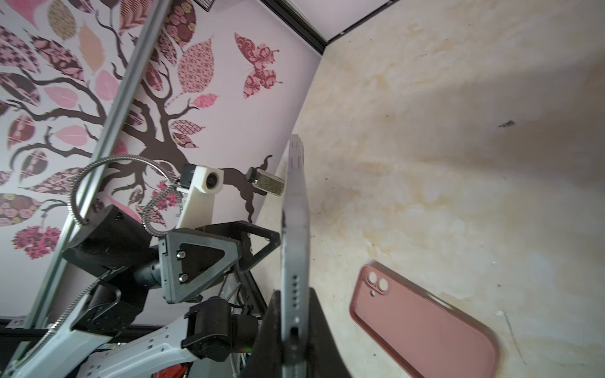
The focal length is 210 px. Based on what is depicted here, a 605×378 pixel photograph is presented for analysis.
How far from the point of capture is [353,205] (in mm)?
370

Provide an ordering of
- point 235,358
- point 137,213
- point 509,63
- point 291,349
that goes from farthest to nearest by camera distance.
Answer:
point 137,213 → point 235,358 → point 509,63 → point 291,349

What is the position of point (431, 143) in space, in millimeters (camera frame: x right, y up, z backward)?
(191, 47, -292)

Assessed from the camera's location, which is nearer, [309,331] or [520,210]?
[309,331]

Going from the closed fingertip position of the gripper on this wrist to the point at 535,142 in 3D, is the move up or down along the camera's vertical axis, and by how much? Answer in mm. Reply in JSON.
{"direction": "up", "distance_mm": 84}

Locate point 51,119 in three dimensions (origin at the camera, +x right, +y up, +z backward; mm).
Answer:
(-565, 131, -492)

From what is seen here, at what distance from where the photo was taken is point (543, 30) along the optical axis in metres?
0.230

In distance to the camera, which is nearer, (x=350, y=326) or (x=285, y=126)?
(x=350, y=326)

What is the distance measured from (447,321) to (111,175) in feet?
2.435

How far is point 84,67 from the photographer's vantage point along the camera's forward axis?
50.3cm

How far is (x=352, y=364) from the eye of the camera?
0.279m

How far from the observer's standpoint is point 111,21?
511 millimetres

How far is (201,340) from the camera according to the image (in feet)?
1.191

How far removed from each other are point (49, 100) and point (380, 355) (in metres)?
0.796

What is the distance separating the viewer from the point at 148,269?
26.9 centimetres

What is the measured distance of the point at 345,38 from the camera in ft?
2.001

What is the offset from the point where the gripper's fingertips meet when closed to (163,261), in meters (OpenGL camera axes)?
(-0.128, -0.026, -0.117)

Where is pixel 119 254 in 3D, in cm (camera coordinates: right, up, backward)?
(-20.5, -8.3, -24.9)

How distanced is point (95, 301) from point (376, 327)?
1.170 ft

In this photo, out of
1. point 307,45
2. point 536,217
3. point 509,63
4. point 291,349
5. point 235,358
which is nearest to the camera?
point 291,349

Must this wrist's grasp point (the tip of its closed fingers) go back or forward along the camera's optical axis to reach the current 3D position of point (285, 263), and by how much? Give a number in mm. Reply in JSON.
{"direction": "back", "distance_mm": 37}

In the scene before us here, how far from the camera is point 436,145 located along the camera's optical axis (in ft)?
0.939

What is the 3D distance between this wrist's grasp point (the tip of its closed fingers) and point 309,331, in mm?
26

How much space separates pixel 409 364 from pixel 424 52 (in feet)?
1.370

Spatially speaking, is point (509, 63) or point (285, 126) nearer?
point (509, 63)

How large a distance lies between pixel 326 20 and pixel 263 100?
0.300 m

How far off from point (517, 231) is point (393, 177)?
14.8cm
